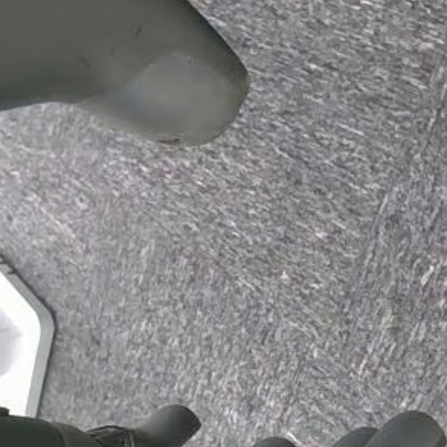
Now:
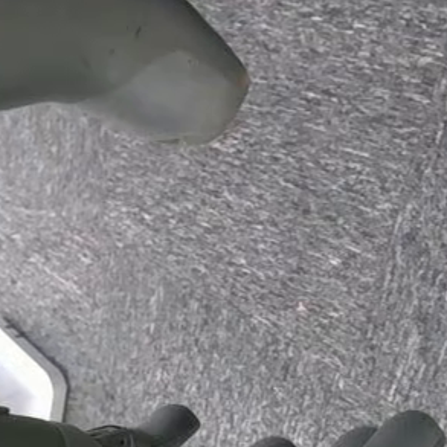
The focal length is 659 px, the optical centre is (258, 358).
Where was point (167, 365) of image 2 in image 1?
[152, 317]
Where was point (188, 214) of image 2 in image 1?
[184, 171]
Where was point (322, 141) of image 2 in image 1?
[320, 114]
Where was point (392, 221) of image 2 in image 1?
[379, 202]
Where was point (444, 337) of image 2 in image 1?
[416, 320]
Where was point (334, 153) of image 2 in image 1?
[330, 127]
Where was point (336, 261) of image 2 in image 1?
[321, 234]
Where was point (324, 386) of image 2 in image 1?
[299, 354]
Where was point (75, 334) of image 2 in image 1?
[66, 277]
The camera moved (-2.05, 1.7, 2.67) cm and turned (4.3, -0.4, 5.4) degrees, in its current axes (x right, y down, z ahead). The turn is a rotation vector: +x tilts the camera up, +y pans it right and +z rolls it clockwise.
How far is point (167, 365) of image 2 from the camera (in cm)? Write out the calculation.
Match in image 1: (152, 317)
Lens distortion: small
Without the rotation = (152, 317) rotated by (-4.3, 0.4, -5.4) degrees = (156, 376)
Disparity in x = 156 - 167 = -11 px
Pixels from centre = 156 - 258 = -102 px
Depth = (focal length * move right - pixels from centre * move ahead) / disparity = (659 * (-2.05) - (-102) * 2.67) / (-11) = (-1350.95 - (-272.34)) / (-11) = -1078.61 / (-11) = 98.1 cm
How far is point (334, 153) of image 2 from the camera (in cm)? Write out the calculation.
Match in image 1: (330, 127)
Lens distortion: small
Without the rotation = (330, 127) rotated by (-4.3, 0.4, -5.4) degrees = (314, 175)
Disparity in y = 175 - 153 = 22 px
Pixels from centre = 175 - 358 = -183 px
Depth = (focal length * move down - pixels from centre * move ahead) / disparity = (659 * 1.7 - (-183) * 2.67) / 22 = (1120.3 - (-488.61)) / 22 = 1608.91 / 22 = 73.1 cm
